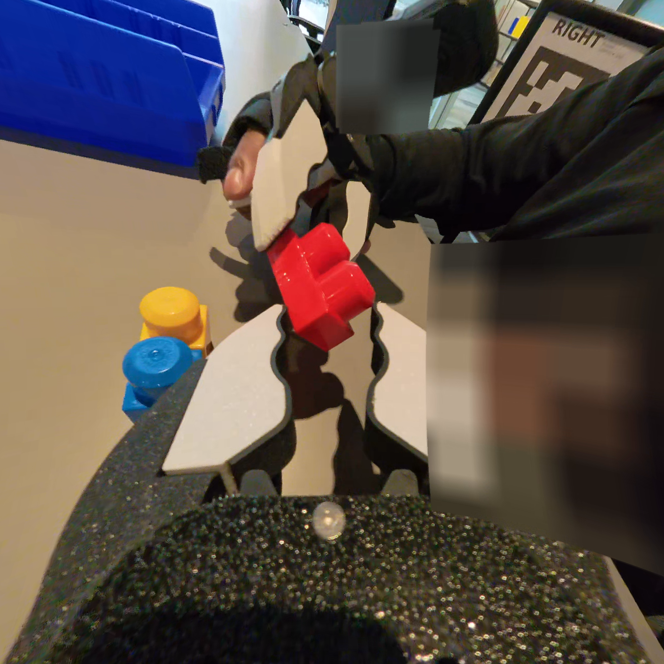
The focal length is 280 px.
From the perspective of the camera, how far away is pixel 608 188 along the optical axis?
256 mm

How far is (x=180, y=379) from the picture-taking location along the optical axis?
84 mm

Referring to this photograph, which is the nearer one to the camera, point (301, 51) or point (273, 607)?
point (273, 607)

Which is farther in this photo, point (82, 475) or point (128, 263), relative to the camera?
point (128, 263)

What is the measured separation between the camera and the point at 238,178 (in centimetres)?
15.4

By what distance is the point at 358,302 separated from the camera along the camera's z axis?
0.125 meters

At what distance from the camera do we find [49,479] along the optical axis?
0.132m

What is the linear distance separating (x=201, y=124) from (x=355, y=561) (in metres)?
0.370

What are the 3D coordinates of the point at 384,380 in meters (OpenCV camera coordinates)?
(0.016, 0.015, 0.085)

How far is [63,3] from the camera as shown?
1.079 ft

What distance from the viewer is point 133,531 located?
5.1 cm

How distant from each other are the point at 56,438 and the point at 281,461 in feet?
0.472

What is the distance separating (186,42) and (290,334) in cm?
44.1

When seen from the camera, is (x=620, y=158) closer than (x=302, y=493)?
No

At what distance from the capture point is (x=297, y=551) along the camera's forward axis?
4.6 centimetres

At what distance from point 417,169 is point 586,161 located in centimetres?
17.0

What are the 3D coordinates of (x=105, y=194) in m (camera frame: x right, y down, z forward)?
(-0.206, -0.125, 0.253)

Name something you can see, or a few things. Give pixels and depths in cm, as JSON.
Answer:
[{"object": "blue storage bin", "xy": [108, 82], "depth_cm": 24.6}, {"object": "black-and-white marker", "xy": [560, 72], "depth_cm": 57.4}, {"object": "yellow block", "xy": [172, 316], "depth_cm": 13.7}, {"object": "blue block", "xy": [154, 362], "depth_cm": 12.0}, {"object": "red two-stud block", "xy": [320, 287], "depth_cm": 12.6}]
